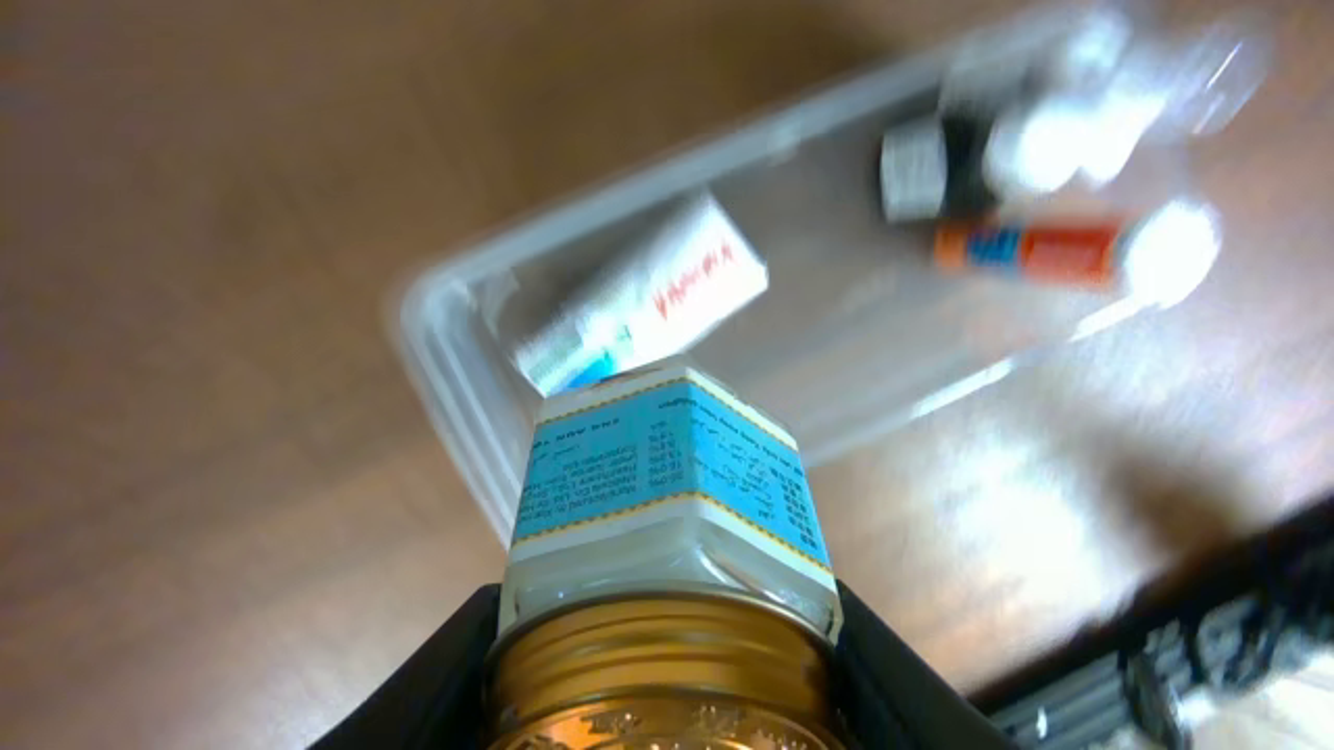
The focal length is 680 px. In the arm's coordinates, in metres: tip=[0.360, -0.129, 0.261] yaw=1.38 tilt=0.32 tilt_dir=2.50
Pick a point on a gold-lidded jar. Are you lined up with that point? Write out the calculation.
Gold-lidded jar: at (678, 669)
Spot straight below the gripper: (598, 364)
Offset right in the image ≈ -0.003 m
Offset up in the image ≈ 0.010 m (measured in the arm's xy plane; from this camera angle, the point appears below the landing spot)
Image right, in the arm's axes = (cos(yaw), sin(yaw)) = (cos(1.38), sin(1.38)) = (0.190, 0.982)
Image up, in the arm's axes = (-sin(yaw), cos(yaw)) = (-0.982, 0.190)
Move = offset right * image right + offset up * image up = -0.003 * (0.190, 0.982) + 0.010 * (-0.982, 0.190) = (-0.010, -0.001) m
Goal = tip + move = (0.360, -0.129) + (-0.010, -0.001) = (0.350, -0.130) m
Length of the move = sqrt((-0.010)^2 + (-0.001)^2) = 0.010 m
Lined up (within 0.02 m)? 0.010 < 0.02, so yes
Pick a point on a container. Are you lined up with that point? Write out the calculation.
Container: at (872, 336)
Spot straight below the gripper: (598, 364)
Offset right in the image ≈ 0.155 m
Offset up in the image ≈ 0.009 m
Image right, in the arm's axes = (cos(yaw), sin(yaw)) = (cos(1.38), sin(1.38)) = (0.190, 0.982)
Image up, in the arm's axes = (-sin(yaw), cos(yaw)) = (-0.982, 0.190)
Move = offset right * image right + offset up * image up = 0.155 * (0.190, 0.982) + 0.009 * (-0.982, 0.190) = (0.021, 0.154) m
Goal = tip + move = (0.360, -0.129) + (0.021, 0.154) = (0.381, 0.025) m
Length of the move = sqrt(0.021^2 + 0.154^2) = 0.155 m
Lined up (within 0.02 m)? 0.155 >= 0.02, so no
